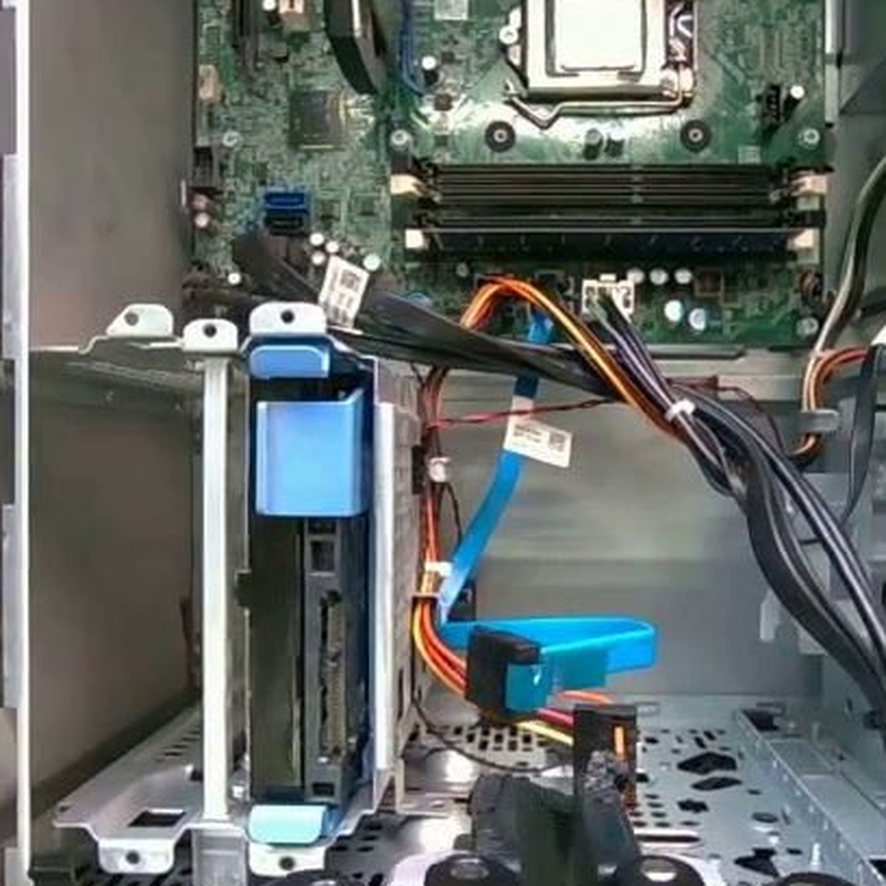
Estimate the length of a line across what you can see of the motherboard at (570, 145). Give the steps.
True size: about 24.2 cm
Endpoints: (196, 145), (826, 145)
Size in pixels = 826 - 196 = 630 px
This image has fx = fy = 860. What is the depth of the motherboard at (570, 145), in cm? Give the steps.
Depth = focal length * true size / size in pixels = 860 * 24.2 / 630 = 33.0 cm
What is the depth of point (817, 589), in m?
0.23
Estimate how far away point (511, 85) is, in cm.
32.7
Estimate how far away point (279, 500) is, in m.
0.19
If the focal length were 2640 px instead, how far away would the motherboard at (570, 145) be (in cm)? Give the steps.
Depth = focal length * true size / size in pixels = 2640 * 24.2 / 630 = 101.4 cm
